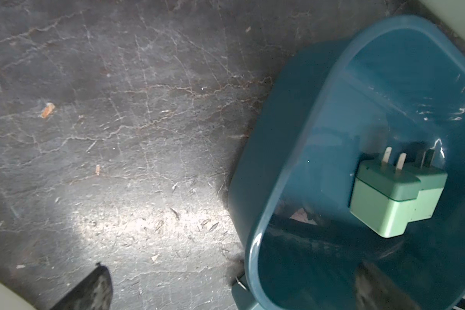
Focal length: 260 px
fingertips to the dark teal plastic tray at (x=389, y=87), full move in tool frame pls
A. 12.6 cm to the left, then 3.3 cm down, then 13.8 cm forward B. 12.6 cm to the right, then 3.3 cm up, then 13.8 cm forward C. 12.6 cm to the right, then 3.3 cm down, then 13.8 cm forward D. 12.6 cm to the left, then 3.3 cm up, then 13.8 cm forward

B

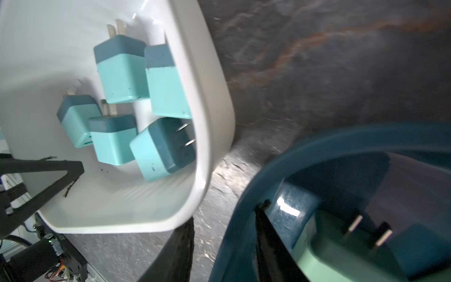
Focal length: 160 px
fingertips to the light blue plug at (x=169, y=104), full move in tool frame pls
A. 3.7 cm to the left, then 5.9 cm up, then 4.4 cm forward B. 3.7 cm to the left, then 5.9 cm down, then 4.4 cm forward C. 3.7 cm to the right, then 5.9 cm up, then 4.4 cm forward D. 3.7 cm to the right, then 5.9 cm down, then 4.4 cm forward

A

